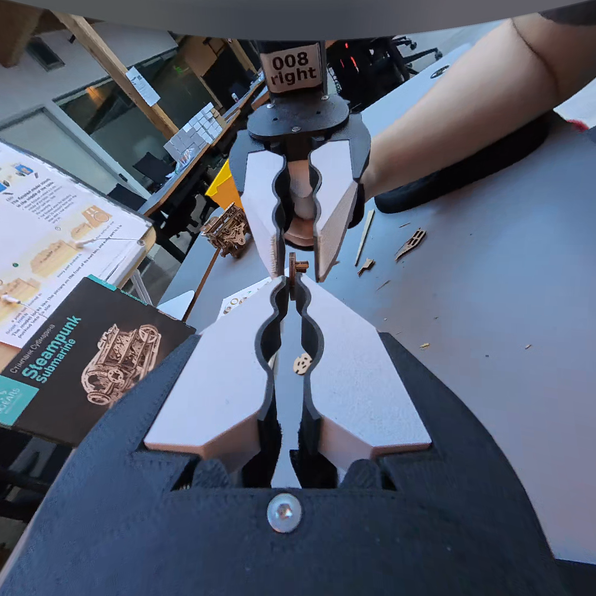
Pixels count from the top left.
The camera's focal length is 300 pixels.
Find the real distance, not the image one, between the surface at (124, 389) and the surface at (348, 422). ~15.6 inches
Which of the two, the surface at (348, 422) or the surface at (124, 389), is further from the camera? The surface at (124, 389)
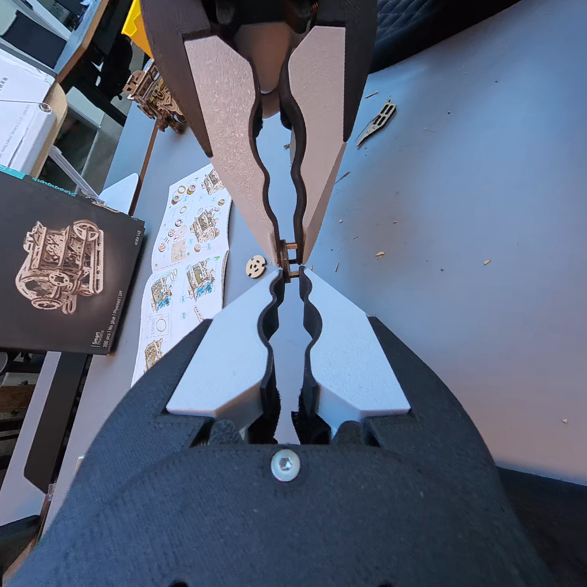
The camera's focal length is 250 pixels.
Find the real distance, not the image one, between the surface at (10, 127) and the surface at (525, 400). ~23.6 inches
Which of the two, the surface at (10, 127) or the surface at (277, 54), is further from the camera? The surface at (10, 127)
